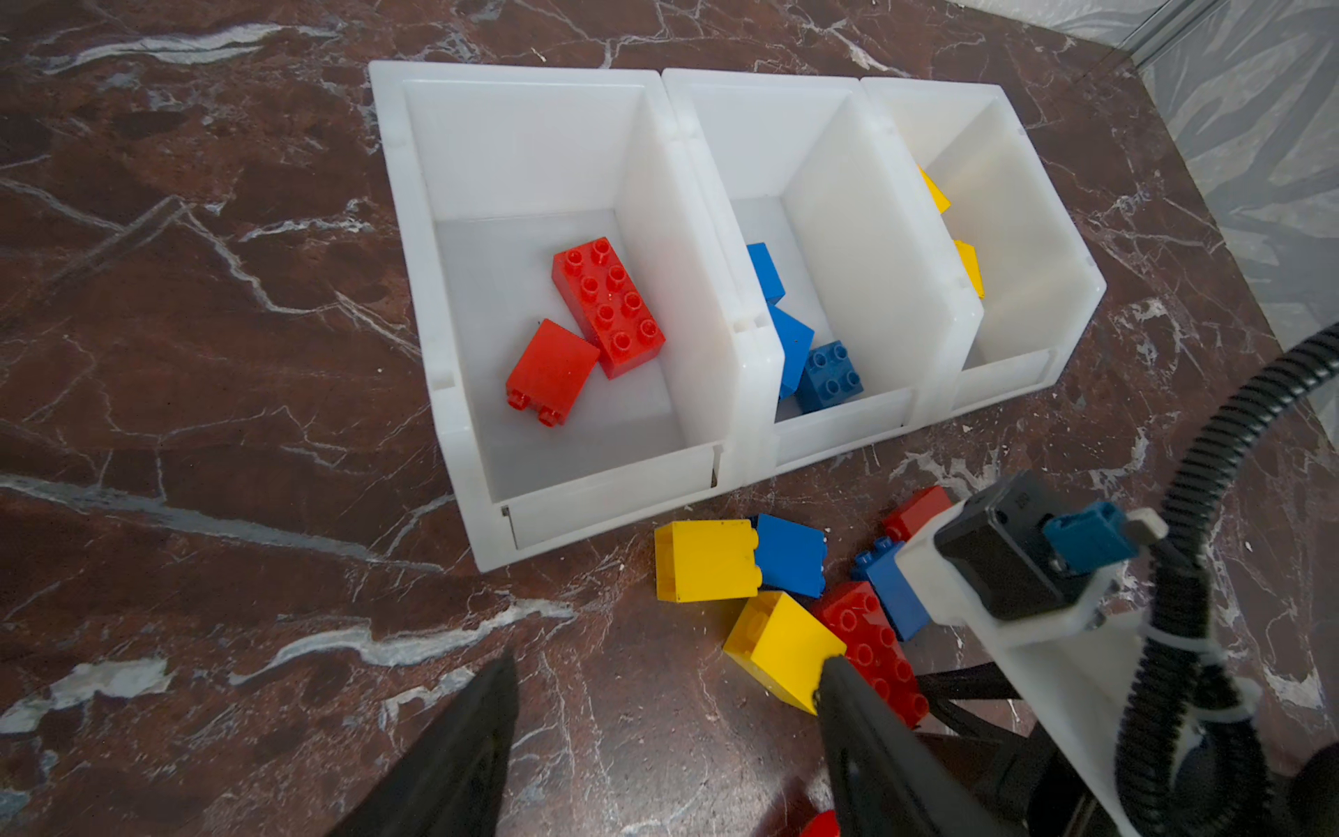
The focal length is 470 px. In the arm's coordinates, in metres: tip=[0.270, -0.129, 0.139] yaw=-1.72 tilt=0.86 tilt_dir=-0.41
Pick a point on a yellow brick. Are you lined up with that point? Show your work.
Yellow brick: pixel (704, 550)
Spot straight below the gripper: (578, 640)
Gap right in the image ≈ 0.049 m
Gap up in the image ≈ 0.036 m
Image right, in the arm's axes = (cos(yaw), sin(yaw)) = (cos(-1.72), sin(-1.72)) = (-0.149, -0.989)
Image up, in the arm's axes = (-sin(yaw), cos(yaw)) = (0.989, -0.149)
Move = gap right · image right + gap up · image up = 0.049 · (-0.149, -0.989) + 0.036 · (0.989, -0.149) = (0.028, -0.054) m
New position = tip + move = (0.270, -0.129) + (0.028, -0.054) = (0.298, -0.183) m
Distance to move = √(0.028² + (-0.054)²) = 0.061 m
Lined up (within 0.02 m)? 0.061 ≥ 0.02, so no
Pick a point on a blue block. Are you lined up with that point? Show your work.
Blue block: pixel (792, 547)
Spot straight below the gripper: (578, 640)
Gap right in the image ≈ 0.104 m
Gap up in the image ≈ 0.040 m
Image right, in the arm's axes = (cos(yaw), sin(yaw)) = (cos(-1.72), sin(-1.72)) = (-0.149, -0.989)
Image up, in the arm's axes = (-sin(yaw), cos(yaw)) = (0.989, -0.149)
Move = gap right · image right + gap up · image up = 0.104 · (-0.149, -0.989) + 0.040 · (0.989, -0.149) = (0.024, -0.109) m
New position = tip + move = (0.270, -0.129) + (0.024, -0.109) = (0.294, -0.238) m
Distance to move = √(0.024² + (-0.109)²) = 0.112 m
Lined up (within 0.02 m)? 0.112 ≥ 0.02, so no
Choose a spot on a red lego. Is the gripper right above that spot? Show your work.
Red lego: pixel (593, 280)
Spot straight below the gripper: (578, 640)
Gap right in the image ≈ -0.006 m, ignoring height (the point only appears right of the landing spot because of the viewpoint)
Gap up in the image ≈ 0.159 m
Image right, in the arm's axes = (cos(yaw), sin(yaw)) = (cos(-1.72), sin(-1.72)) = (-0.149, -0.989)
Image up, in the arm's axes = (-sin(yaw), cos(yaw)) = (0.989, -0.149)
Move = gap right · image right + gap up · image up = -0.006 · (-0.149, -0.989) + 0.159 · (0.989, -0.149) = (0.158, -0.018) m
New position = tip + move = (0.270, -0.129) + (0.158, -0.018) = (0.428, -0.147) m
Distance to move = √(0.158² + (-0.018)²) = 0.159 m
Lined up (within 0.02 m)? 0.159 ≥ 0.02, so no
